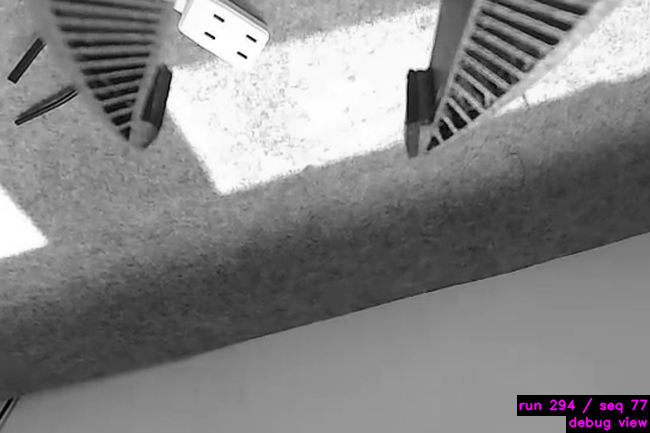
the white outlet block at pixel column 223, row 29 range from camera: 323 millimeters
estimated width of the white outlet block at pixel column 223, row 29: 30 millimeters
